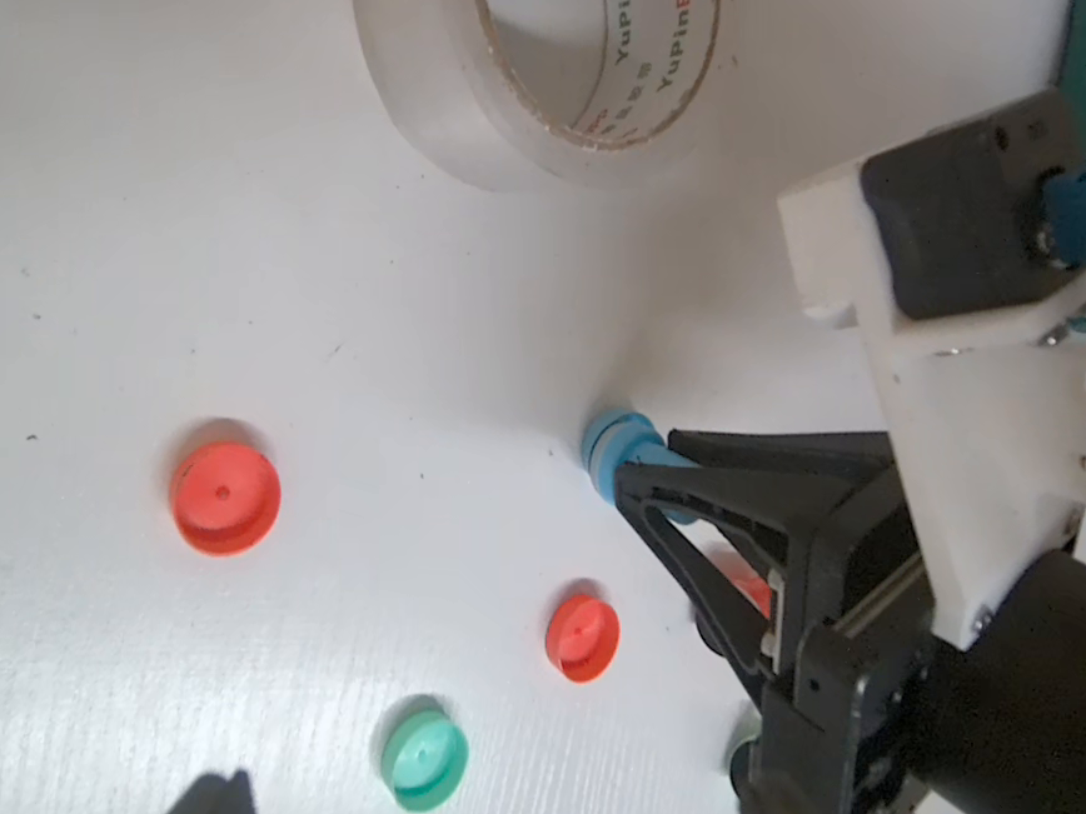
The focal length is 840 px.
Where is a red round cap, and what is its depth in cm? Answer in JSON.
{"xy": [228, 485], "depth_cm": 21.3}
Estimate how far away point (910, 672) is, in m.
0.183
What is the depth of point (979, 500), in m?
0.175
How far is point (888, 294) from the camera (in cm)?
17.2
